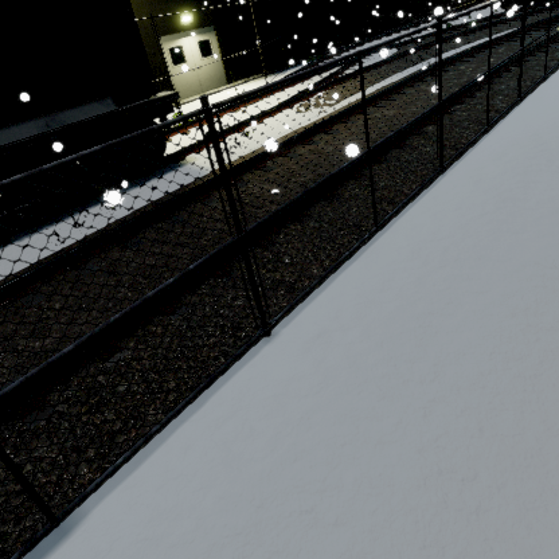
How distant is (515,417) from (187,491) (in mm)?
2413

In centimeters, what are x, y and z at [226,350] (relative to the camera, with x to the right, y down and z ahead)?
(-48, 62, 401)

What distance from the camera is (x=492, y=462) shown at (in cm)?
303

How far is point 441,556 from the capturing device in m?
2.64

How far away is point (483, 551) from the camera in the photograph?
104 inches

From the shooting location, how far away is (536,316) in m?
4.00

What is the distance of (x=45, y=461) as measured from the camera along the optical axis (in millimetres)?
3327

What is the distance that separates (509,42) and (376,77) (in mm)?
5400

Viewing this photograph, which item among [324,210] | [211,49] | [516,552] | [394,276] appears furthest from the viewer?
[211,49]

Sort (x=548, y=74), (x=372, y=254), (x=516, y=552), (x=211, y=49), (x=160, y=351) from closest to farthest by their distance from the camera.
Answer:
(x=516, y=552), (x=160, y=351), (x=372, y=254), (x=548, y=74), (x=211, y=49)

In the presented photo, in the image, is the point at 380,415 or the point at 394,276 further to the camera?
the point at 394,276

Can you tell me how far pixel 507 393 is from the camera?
3423 millimetres

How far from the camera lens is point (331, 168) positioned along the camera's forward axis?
23.5 ft

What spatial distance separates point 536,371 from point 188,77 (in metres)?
17.9

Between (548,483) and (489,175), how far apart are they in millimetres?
4449

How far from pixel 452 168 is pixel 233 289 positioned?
164 inches

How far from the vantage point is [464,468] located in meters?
3.00

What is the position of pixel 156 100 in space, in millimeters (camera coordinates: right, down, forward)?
(-2371, -3492, 8090)

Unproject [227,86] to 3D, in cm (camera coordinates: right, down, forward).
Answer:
(-232, -873, 1870)

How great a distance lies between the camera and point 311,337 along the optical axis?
3959mm

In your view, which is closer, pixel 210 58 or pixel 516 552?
pixel 516 552

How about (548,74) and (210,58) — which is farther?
(210,58)

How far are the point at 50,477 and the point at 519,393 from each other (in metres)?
3.54
